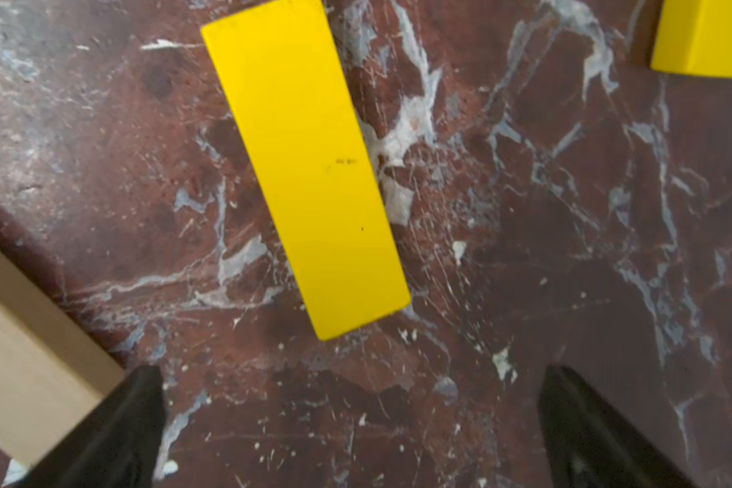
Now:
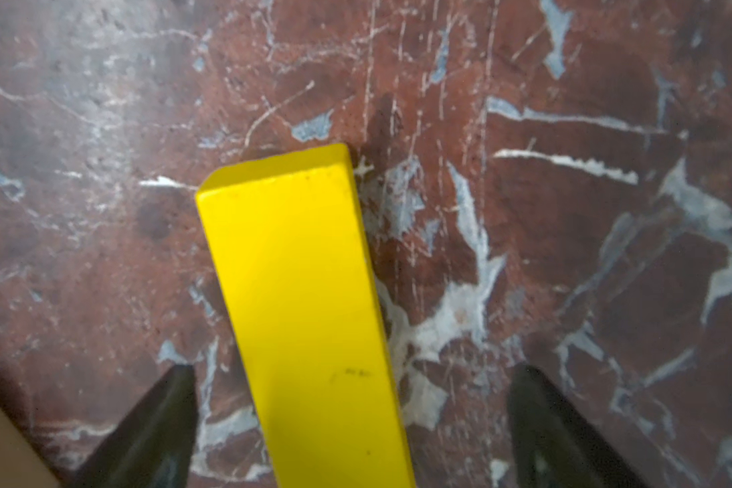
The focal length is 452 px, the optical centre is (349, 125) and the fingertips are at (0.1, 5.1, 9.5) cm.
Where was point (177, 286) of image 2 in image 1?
[185, 137]
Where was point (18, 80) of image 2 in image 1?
out of view
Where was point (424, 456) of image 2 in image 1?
[403, 249]
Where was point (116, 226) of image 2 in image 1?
[125, 90]
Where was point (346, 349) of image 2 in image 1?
[334, 142]
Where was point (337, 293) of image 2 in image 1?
[323, 95]
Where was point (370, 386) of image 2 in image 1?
[356, 170]
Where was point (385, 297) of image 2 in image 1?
[357, 113]
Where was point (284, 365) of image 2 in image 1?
[288, 163]
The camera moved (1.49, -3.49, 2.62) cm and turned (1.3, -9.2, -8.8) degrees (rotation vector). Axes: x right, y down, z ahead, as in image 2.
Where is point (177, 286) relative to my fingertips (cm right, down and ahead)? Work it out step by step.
Match in image 1: (185, 137)
Lens distortion: small
Without the rotation = (185, 137) rotated by (-1.3, 9.2, 8.8) degrees = (262, 128)
Disparity in y = 128 - 286 = -158 px
Pixels from centre = 128 - 125 = 3 px
Depth = (focal length * move down - pixels from centre * move ahead) / disparity = (452 * (-3.49) - 3 * 2.62) / (-158) = (-1577.48 - 7.86) / (-158) = -1585.34 / (-158) = 10.0 cm
Right of the camera ≈ -3.8 cm
Down from the camera ≈ 3.4 cm
Offset = (right, down, depth) - fingertips = (-3.8, 3.4, 10.0) - (0.1, 5.1, 9.5) = (-3.9, -1.7, 0.5) cm
Between the fingers? maybe
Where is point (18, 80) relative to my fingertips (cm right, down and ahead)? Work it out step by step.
Match in image 1: out of view, so can't triangulate
Depth ≈ 9.5 cm
Right of the camera = (x - centre x) * depth / focal length = (18 - 349) * 9.5 / 452 = -7.0 cm
Down from the camera = (y - centre y) * depth / focal length = (80 - 125) * 9.5 / 452 = -0.9 cm
Offset = (right, down, depth) - fingertips = (-7.0, -0.9, 9.5) - (0.1, 5.1, 9.5) = (-7.1, -6.0, 0.0) cm
Between the fingers? no
